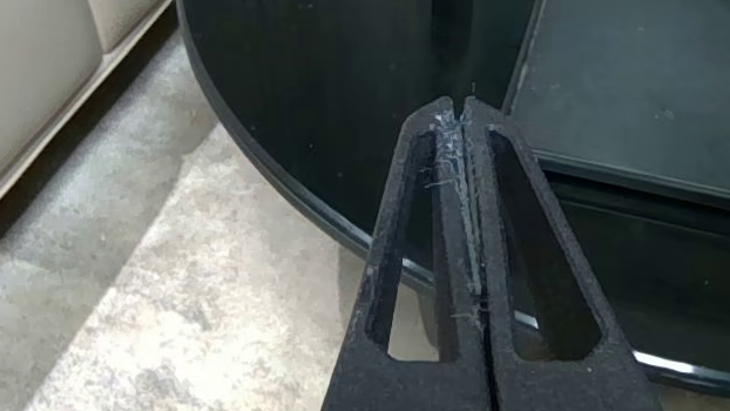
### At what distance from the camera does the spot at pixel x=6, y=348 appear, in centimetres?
93.7 cm

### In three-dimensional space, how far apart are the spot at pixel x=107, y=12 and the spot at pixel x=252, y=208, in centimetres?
33.5 cm

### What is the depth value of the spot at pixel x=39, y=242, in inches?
40.8 in

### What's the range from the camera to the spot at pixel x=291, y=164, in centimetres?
51.3 cm

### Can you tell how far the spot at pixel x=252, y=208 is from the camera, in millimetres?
1059 mm

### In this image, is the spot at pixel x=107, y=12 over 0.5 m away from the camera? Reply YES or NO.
YES

